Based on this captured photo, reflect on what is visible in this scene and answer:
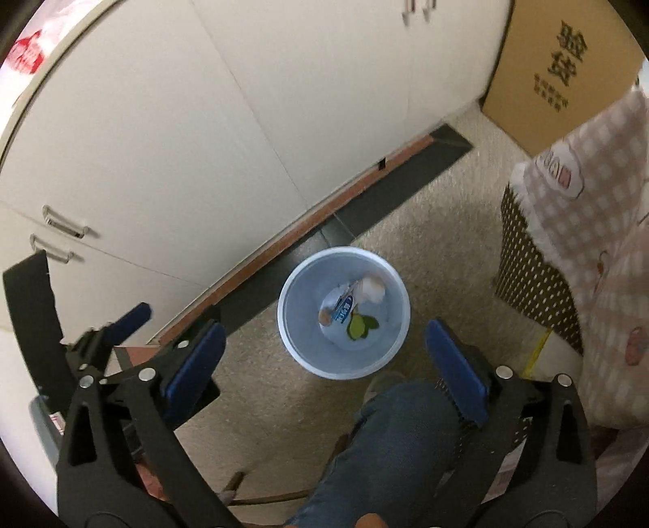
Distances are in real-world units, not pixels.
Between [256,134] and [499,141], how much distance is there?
934 mm

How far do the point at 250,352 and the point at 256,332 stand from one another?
0.236 feet

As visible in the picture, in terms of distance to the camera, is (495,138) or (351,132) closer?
(351,132)

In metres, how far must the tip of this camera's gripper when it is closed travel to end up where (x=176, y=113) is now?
0.342

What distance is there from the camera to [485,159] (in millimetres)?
755

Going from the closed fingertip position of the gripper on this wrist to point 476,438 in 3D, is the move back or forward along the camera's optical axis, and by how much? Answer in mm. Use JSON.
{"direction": "back", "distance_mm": 87}

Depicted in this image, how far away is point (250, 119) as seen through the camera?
1.191 ft

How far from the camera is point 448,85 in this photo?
0.582 meters

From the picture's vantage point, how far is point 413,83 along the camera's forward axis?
19.86 inches

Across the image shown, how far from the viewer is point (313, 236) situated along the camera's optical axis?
0.790 meters

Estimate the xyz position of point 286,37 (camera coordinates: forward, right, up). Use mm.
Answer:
(264, -59, 312)

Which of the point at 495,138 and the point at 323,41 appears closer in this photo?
the point at 323,41

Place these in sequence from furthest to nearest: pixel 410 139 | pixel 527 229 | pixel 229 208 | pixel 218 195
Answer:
pixel 410 139 → pixel 229 208 → pixel 218 195 → pixel 527 229

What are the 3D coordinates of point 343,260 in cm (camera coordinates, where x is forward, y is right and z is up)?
(52.1, 3.5, -2.0)

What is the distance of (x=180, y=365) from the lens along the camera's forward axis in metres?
0.070

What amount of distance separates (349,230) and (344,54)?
517 millimetres

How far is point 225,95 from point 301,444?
899 mm

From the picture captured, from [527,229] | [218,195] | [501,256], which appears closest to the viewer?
[527,229]

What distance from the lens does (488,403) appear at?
0.055 metres

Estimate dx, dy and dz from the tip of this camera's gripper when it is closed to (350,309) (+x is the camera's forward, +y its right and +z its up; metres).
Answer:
(0.549, 0.066, -0.125)

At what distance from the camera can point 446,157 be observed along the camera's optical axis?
783 mm

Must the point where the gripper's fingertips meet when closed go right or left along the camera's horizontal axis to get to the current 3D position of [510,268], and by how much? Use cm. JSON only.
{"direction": "right", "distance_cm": 27.3}

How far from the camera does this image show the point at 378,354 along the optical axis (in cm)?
47.9

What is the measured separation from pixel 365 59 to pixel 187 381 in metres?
0.529

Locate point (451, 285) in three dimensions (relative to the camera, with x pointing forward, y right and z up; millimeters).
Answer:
(673, 369, -103)

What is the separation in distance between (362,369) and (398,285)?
0.170 metres

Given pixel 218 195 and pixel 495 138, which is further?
pixel 495 138
